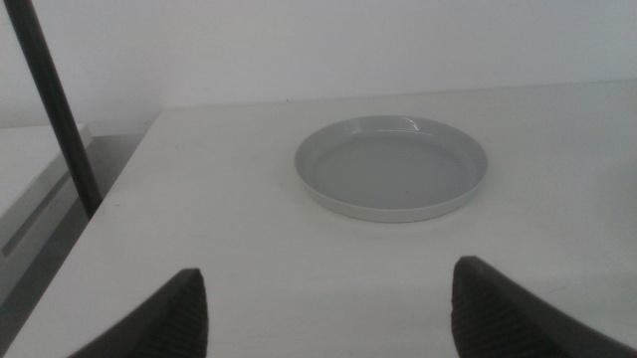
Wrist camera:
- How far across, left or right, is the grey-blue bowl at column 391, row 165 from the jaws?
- Right 7.2 centimeters.
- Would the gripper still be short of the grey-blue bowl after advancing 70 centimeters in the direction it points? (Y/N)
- N.
